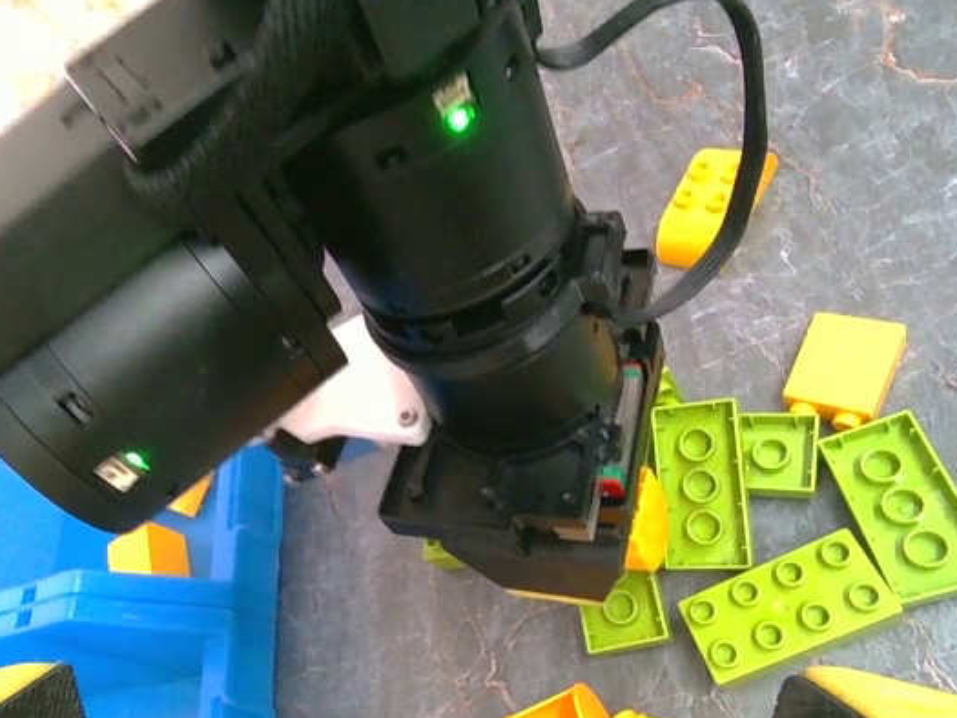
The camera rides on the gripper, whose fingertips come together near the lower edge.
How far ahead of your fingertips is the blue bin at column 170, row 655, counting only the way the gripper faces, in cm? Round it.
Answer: I'd say 19 cm.
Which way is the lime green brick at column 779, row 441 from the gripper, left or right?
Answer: Right, that's it.
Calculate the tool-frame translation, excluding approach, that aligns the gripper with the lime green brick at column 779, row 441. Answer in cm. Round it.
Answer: Move 13 cm right and 5 cm down.
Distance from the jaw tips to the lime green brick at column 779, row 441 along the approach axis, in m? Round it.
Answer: Around 0.18 m forward.
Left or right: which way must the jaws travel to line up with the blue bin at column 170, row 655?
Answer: Pretty sure it's left.
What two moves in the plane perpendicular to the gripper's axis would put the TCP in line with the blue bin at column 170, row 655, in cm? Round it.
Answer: The gripper should go 13 cm left and 18 cm down.
